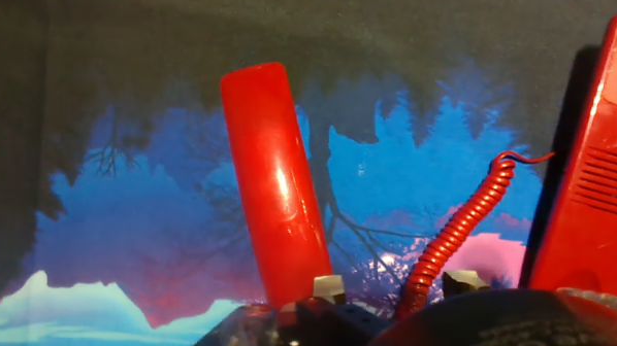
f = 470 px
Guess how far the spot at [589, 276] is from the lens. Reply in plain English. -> Seen from the camera, the spot at [589, 276] lies at a depth of 28.7 cm.
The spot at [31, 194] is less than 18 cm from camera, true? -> no
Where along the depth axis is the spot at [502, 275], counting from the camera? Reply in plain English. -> Seen from the camera, the spot at [502, 275] lies at a depth of 32.1 cm.
